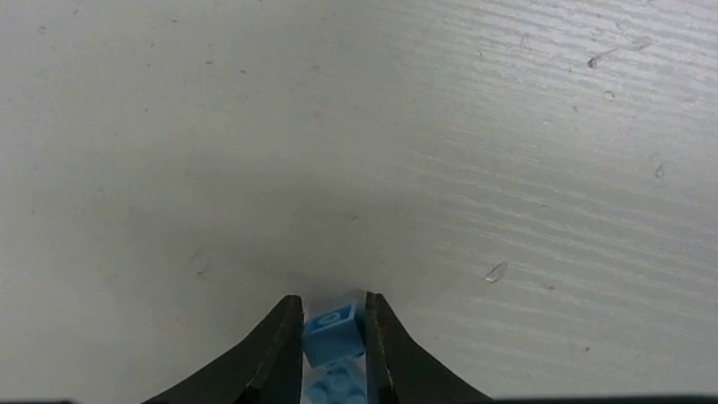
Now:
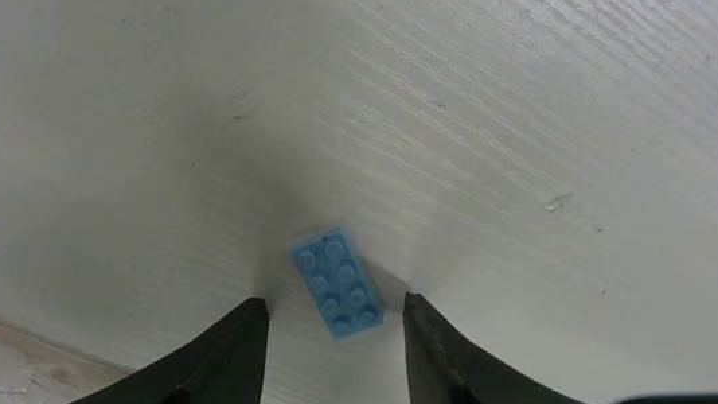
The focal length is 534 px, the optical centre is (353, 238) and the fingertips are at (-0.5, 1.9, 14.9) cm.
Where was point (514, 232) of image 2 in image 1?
[466, 311]
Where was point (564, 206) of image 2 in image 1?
[504, 274]
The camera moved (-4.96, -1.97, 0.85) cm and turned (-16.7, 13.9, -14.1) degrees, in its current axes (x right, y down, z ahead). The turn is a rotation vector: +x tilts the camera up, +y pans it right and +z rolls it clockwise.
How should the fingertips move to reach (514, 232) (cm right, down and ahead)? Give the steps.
Match in image 1: (466, 311)
Lens distortion: small
Without the rotation = (466, 311) rotated by (16.7, -13.9, 14.1) degrees = (334, 164)
Shift in x = 334 − 514 = -180 px
Pixels from centre = 334 − 353 = -19 px
Depth = (focal length × move right − pixels from centre × move ahead) / shift = (534 × (-4.96) − (-19) × 0.85) / (-180) = (-2648.64 − (-16.15)) / (-180) = -2632.49 / (-180) = 14.6 cm
Right of the camera = (x − centre x) × depth / focal length = (514 − 353) × 14.6 / 534 = 4.4 cm
Down from the camera = (y − centre y) × depth / focal length = (232 − 238) × 14.6 / 534 = -0.2 cm
Offset = (right, down, depth) − fingertips = (4.4, -0.2, 14.6) − (-0.5, 1.9, 14.9) = (4.9, -2.1, -0.3) cm
If I closed now, would that point be between the fingertips? maybe
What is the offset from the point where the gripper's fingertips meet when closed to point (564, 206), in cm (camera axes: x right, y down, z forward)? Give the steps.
Match in image 1: (504, 274)
Lens distortion: small
Without the rotation = (504, 274) rotated by (16.7, -13.9, 14.1) degrees = (378, 138)
Shift in x = 378 − 564 = -186 px
Pixels from centre = 378 − 353 = 25 px
Depth = (focal length × move right − pixels from centre × move ahead) / shift = (534 × (-4.96) − 25 × 0.85) / (-186) = (-2648.64 − 21.25) / (-186) = -2669.89 / (-186) = 14.4 cm
Right of the camera = (x − centre x) × depth / focal length = (564 − 353) × 14.4 / 534 = 5.7 cm
Down from the camera = (y − centre y) × depth / focal length = (206 − 238) × 14.4 / 534 = -0.9 cm
Offset = (right, down, depth) − fingertips = (5.7, -0.9, 14.4) − (-0.5, 1.9, 14.9) = (6.2, -2.8, -0.5) cm
If I closed now, would that point be between the fingertips? no
